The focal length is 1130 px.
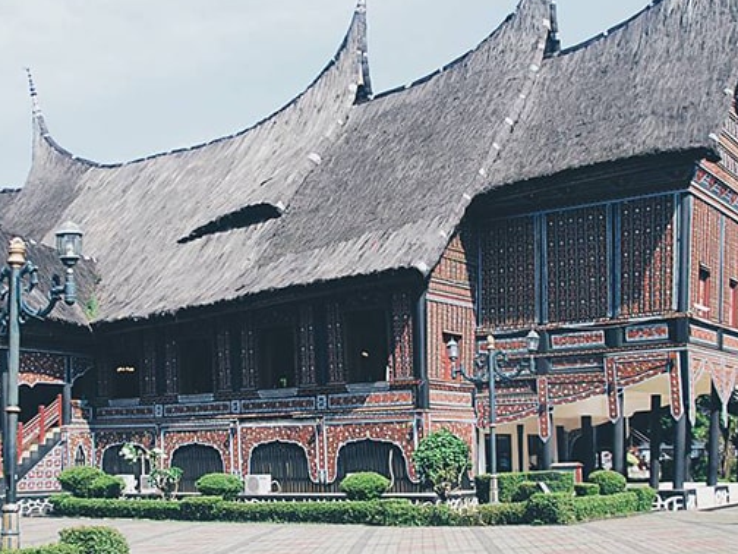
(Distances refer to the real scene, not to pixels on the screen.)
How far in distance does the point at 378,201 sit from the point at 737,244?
326 inches

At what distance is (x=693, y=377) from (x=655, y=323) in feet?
4.17

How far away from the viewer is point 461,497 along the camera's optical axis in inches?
910

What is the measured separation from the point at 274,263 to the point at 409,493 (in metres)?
6.32

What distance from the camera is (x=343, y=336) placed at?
2459 centimetres

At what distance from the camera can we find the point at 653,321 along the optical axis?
22508mm

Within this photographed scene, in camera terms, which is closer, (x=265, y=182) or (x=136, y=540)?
(x=136, y=540)

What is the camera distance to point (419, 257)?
879 inches

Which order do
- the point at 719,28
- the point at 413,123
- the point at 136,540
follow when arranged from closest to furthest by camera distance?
1. the point at 136,540
2. the point at 719,28
3. the point at 413,123

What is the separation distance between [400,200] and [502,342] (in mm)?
3843

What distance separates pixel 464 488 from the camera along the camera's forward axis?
23789 millimetres

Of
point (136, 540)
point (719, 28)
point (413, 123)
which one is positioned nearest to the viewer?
point (136, 540)

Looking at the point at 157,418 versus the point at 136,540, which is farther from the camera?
the point at 157,418

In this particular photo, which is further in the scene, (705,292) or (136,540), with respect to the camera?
(705,292)

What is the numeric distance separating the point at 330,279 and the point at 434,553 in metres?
9.38

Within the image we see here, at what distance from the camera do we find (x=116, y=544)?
40.7ft

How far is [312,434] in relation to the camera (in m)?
24.7

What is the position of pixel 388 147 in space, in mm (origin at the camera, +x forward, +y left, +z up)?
(27722, -485, 3188)

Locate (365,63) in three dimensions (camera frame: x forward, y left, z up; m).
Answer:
(31.40, 0.10, 5.94)

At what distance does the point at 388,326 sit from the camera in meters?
24.0

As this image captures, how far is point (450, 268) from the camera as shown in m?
24.5

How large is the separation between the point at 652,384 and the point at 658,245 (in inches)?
122

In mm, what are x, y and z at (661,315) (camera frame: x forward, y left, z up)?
(22432, -5770, -766)
